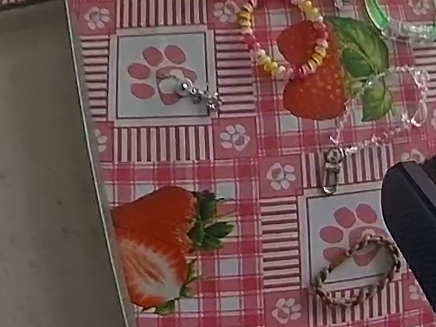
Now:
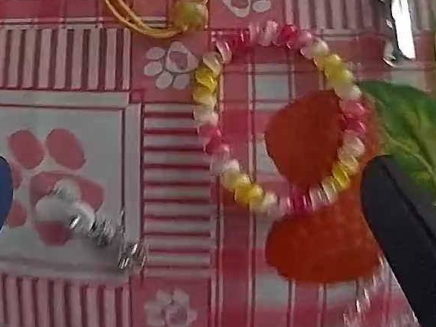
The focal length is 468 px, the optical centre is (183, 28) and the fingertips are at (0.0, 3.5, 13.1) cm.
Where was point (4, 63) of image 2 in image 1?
[137, 15]
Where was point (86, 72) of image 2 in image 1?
[183, 16]
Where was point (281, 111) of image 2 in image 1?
[283, 30]
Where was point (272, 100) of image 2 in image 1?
[279, 25]
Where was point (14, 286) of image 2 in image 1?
[144, 134]
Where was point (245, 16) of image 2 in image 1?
out of view
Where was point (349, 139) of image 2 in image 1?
[320, 42]
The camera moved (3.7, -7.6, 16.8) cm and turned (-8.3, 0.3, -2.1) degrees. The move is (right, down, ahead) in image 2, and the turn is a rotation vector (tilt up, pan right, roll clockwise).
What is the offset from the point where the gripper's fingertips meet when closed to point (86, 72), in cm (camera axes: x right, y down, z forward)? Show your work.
Same point in image 1: (183, 16)
Lens distortion: small
Without the rotation = (183, 16) rotated by (8.3, -0.3, 2.1) degrees = (182, -53)
Parallax in y = -53 - 72 = -125 px
Pixels from centre = -53 - 28 = -81 px
Depth = (focal length * move down - pixels from centre * move ahead) / parallax = (468 * (-7.6) - (-81) * 16.8) / (-125) = (-3556.8 - (-1360.8)) / (-125) = -2196 / (-125) = 17.6 cm
Right of the camera = (x - centre x) * depth / focal length = (86 - 183) * 17.6 / 468 = -3.6 cm
Down from the camera = (y - centre y) * depth / focal length = (72 - 28) * 17.6 / 468 = 1.7 cm
Offset = (right, down, depth) - fingertips = (-3.6, 1.7, 17.6) - (0.0, 3.5, 13.1) = (-3.6, -1.8, 4.5) cm
Would closing now pinch that exact spot? no
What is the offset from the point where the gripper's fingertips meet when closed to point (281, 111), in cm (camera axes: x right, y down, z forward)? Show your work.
Same point in image 1: (283, 30)
Lens distortion: small
Without the rotation = (283, 30) rotated by (8.3, -0.3, 2.1) degrees = (282, -35)
Parallax in y = -35 - 111 = -146 px
Pixels from centre = -35 - 28 = -63 px
Depth = (focal length * move down - pixels from centre * move ahead) / parallax = (468 * (-7.6) - (-63) * 16.8) / (-146) = (-3556.8 - (-1058.4)) / (-146) = -2498.4 / (-146) = 17.1 cm
Right of the camera = (x - centre x) * depth / focal length = (281 - 183) * 17.1 / 468 = 3.6 cm
Down from the camera = (y - centre y) * depth / focal length = (111 - 28) * 17.1 / 468 = 3.0 cm
Offset = (right, down, depth) - fingertips = (3.6, 3.0, 17.1) - (0.0, 3.5, 13.1) = (3.6, -0.5, 4.0) cm
Would closing now pinch that exact spot? no
